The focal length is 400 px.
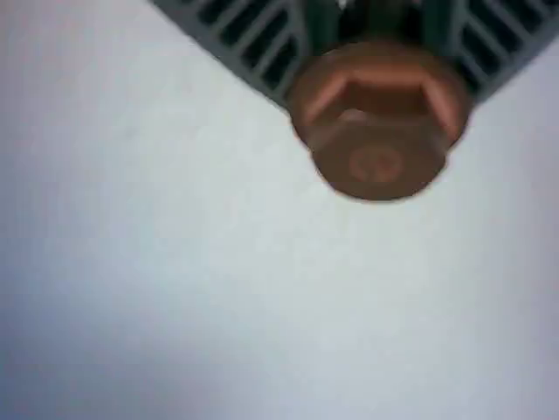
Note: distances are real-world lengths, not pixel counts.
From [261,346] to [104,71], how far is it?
9.03 inches

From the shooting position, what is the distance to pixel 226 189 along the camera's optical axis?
0.943ft

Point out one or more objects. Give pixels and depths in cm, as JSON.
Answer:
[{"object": "copper bolt", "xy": [376, 131], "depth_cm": 6.1}, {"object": "white sheet", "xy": [175, 262], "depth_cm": 28.5}]

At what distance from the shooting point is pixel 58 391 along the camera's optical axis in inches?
10.98

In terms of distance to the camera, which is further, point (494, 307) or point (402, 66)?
point (494, 307)

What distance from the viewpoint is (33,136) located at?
29.1 centimetres

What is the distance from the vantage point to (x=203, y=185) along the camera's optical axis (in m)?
0.288

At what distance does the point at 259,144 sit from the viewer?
0.288 m

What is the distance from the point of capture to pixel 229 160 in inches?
11.36

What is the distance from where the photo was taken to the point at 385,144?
2.44 inches

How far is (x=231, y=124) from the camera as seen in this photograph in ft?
0.950

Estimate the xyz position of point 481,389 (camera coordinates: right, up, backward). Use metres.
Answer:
(0.145, -0.127, -0.273)

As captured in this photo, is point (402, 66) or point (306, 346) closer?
point (402, 66)

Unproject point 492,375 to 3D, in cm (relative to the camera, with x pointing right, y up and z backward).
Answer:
(15.3, -11.7, -27.4)

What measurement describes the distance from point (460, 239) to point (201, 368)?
0.203 meters

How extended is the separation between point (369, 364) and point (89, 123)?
10.37 inches
